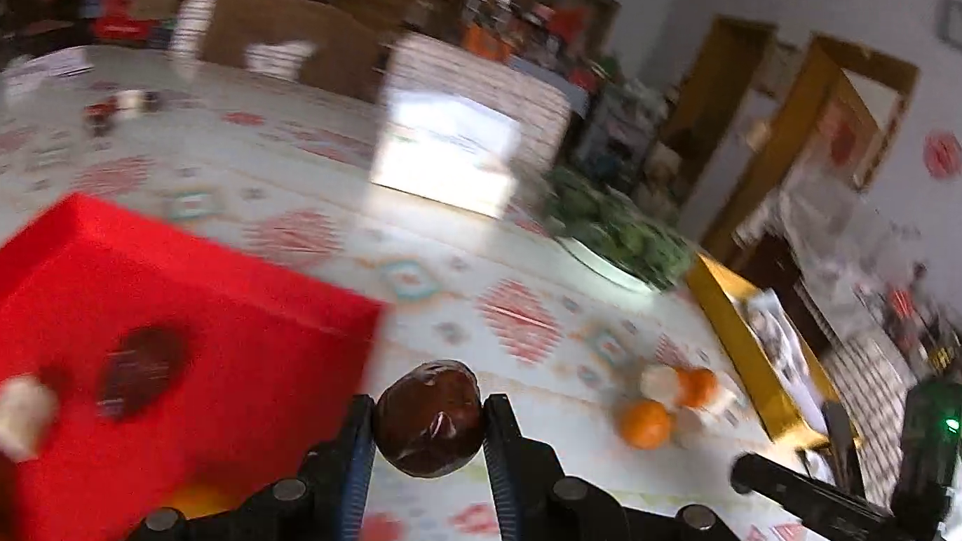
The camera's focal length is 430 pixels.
Prompt: A point further along the ray from the orange fruit seen at (647,424) past the dark brown fruit seen at (429,427) lies on which side of the dark brown fruit seen at (429,427), right or left?
Response: left

Prompt: If the image were rotated 90 degrees clockwise, would the dark brown fruit seen at (429,427) be above or below the orange fruit seen at (647,424)?
Response: above

Prompt: If someone denied that the dark brown fruit seen at (429,427) is nearer the camera than the orange fruit seen at (647,424), would they be right or wrong?
Response: wrong

Prompt: Suppose the tissue box seen at (713,285) and a cup placed at the exact middle of the image trade positions. Which way does the cup travel, right or left?
Response: right

